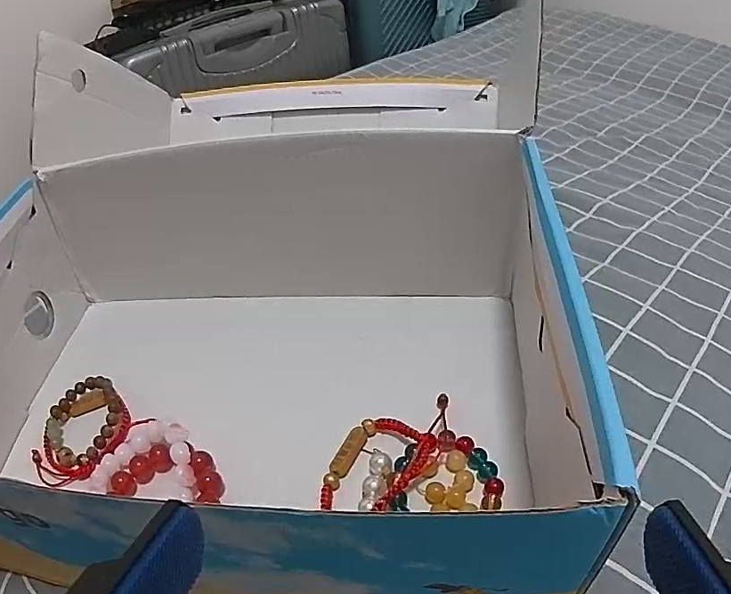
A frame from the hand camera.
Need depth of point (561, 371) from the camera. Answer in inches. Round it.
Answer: Approximately 8 in
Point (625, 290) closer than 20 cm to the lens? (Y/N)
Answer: N
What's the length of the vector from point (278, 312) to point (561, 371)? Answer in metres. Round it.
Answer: Approximately 0.23 m
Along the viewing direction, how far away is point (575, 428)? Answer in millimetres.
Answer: Approximately 168 mm
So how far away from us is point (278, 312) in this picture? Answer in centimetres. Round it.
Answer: Approximately 38 cm
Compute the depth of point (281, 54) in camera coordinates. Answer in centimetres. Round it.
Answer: Approximately 88 cm
